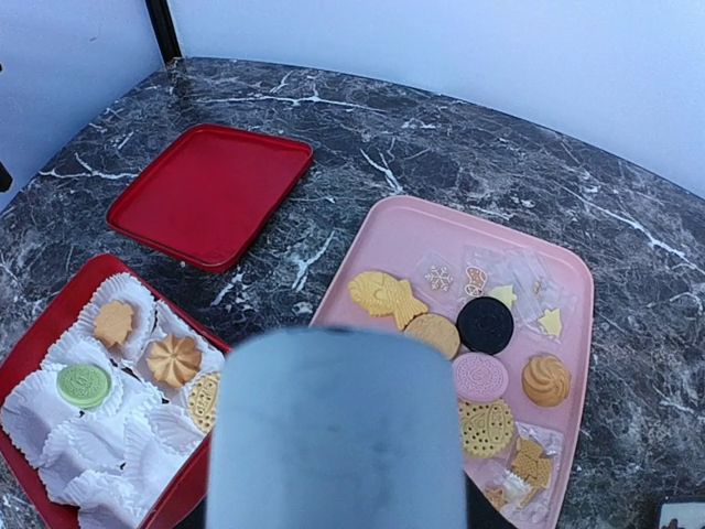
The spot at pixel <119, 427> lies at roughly 230 mm from the camera.
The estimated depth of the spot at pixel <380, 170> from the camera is 395 mm.
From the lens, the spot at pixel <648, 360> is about 258 mm away.
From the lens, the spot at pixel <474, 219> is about 336 mm away.
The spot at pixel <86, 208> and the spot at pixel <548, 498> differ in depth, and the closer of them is the spot at pixel <548, 498>.
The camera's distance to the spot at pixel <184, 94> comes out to 516 mm.
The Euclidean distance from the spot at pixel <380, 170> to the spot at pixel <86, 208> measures 352 mm.
